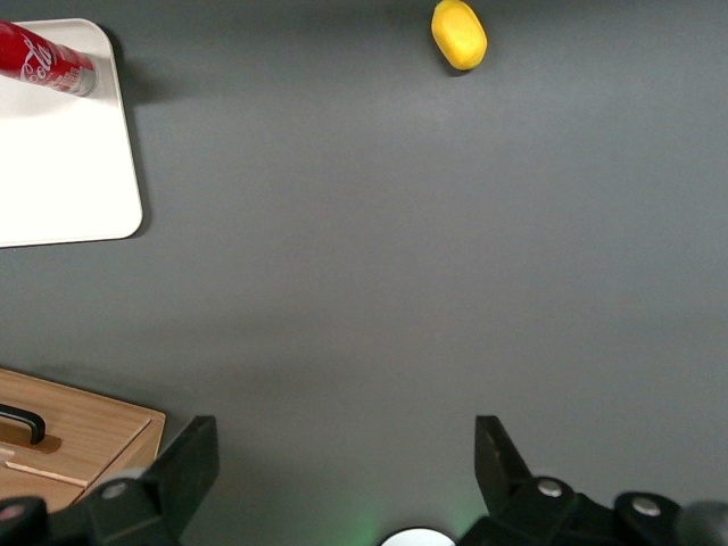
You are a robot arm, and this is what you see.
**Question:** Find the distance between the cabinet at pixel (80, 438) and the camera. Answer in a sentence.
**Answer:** Seen from the camera, the cabinet at pixel (80, 438) lies at a depth of 21.5 inches.

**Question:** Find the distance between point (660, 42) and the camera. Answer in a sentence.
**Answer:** Seen from the camera, point (660, 42) lies at a depth of 22.1 inches.

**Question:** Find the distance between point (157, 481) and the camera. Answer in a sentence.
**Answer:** Seen from the camera, point (157, 481) lies at a depth of 4.2 inches.

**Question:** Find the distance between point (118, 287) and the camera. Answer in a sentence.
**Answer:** Seen from the camera, point (118, 287) lies at a depth of 23.9 inches.

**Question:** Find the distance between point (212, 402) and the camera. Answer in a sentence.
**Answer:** Seen from the camera, point (212, 402) lies at a depth of 25.5 inches.

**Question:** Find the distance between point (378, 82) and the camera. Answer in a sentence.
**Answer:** Seen from the camera, point (378, 82) lies at a depth of 22.1 inches.

